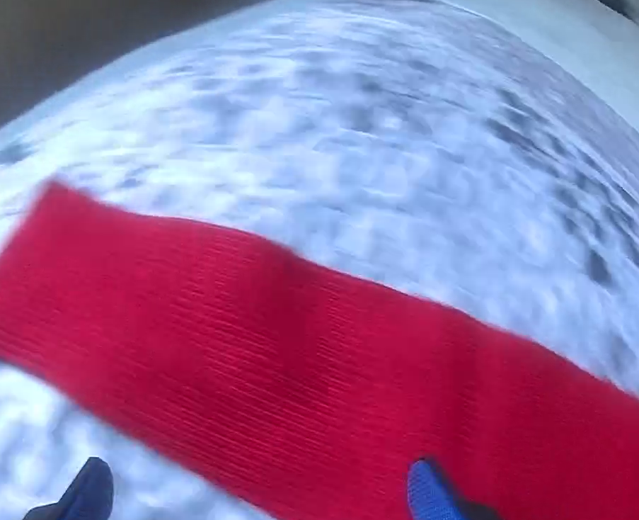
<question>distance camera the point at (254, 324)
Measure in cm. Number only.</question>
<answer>15.9</answer>
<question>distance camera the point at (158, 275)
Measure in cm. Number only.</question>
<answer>16.2</answer>
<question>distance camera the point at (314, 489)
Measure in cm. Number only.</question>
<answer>13.0</answer>
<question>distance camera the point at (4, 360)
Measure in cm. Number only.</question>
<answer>12.6</answer>
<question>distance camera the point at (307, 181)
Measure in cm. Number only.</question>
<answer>21.1</answer>
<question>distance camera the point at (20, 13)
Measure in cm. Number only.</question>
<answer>44.7</answer>
